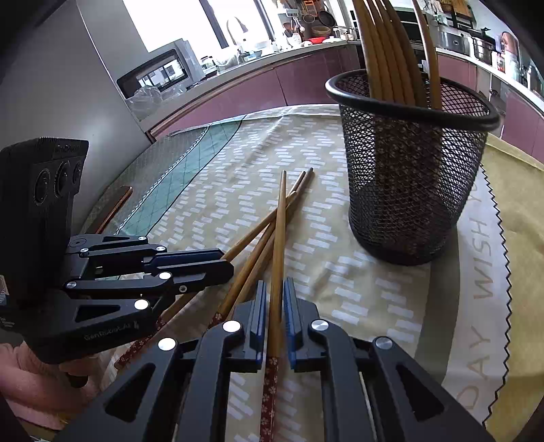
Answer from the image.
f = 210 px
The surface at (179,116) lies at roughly 56.4cm from the camera.
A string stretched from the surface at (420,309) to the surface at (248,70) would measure 100.1cm.
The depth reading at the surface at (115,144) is 37.4cm.
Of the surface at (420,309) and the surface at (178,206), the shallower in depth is the surface at (420,309).
